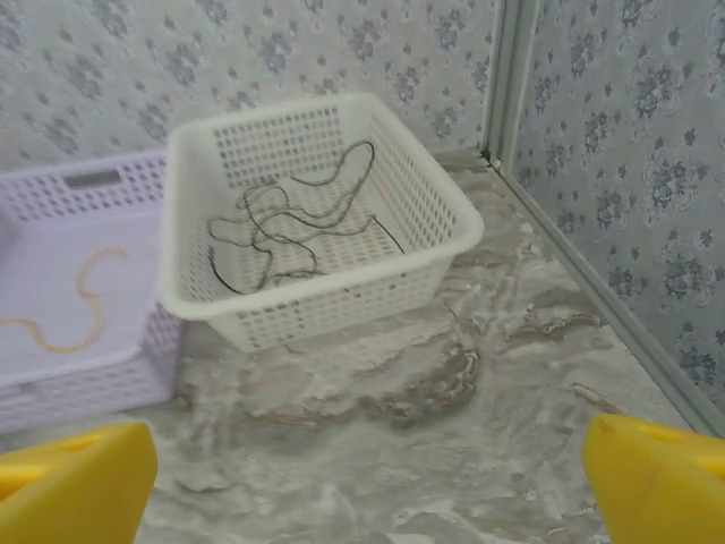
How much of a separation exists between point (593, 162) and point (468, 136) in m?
0.233

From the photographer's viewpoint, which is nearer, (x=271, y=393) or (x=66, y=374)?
(x=66, y=374)

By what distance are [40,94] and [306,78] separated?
0.326 m

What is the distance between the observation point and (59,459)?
74 millimetres

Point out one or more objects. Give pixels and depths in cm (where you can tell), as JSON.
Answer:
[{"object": "white basket", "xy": [329, 300]}, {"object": "purple basket", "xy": [102, 176], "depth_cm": 55.6}]

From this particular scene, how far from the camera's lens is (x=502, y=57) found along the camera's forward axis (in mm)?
604

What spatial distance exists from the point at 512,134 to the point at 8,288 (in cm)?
68.8

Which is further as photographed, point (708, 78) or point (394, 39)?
point (394, 39)

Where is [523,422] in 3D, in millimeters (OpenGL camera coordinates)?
(126, -118, -348)

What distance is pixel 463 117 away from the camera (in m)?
0.672

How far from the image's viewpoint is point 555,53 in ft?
1.745

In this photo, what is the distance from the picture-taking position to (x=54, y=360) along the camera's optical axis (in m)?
0.418

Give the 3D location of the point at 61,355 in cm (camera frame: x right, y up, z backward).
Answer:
(-29.2, -8.0, -42.4)

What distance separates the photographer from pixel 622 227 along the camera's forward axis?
0.474 metres

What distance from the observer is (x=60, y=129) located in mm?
567

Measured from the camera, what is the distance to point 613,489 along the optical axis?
0.085m

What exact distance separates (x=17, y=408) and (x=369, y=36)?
54.6 cm

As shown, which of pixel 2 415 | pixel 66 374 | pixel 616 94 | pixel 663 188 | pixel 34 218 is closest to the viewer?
pixel 66 374
